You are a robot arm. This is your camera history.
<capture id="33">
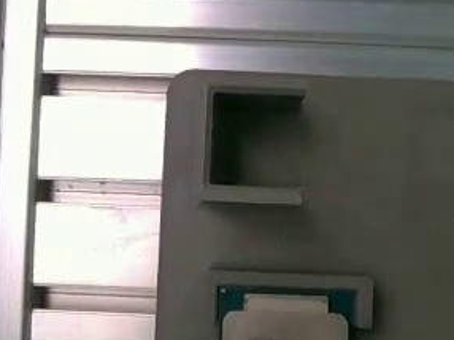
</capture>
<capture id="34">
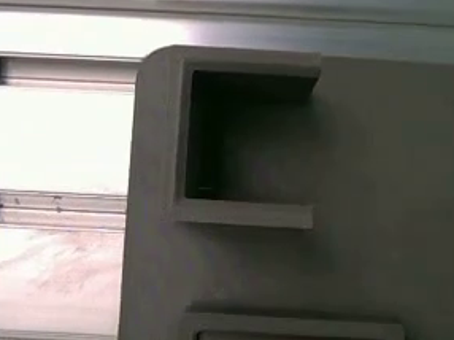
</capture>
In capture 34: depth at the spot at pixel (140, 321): 17.2 cm
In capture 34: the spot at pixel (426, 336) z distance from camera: 17.0 cm
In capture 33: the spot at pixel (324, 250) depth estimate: 22.5 cm
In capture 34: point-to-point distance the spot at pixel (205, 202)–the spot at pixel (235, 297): 4.6 cm
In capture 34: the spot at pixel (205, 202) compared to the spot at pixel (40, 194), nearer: The spot at pixel (205, 202)
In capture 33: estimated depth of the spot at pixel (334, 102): 22.8 cm
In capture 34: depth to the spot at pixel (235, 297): 17.2 cm
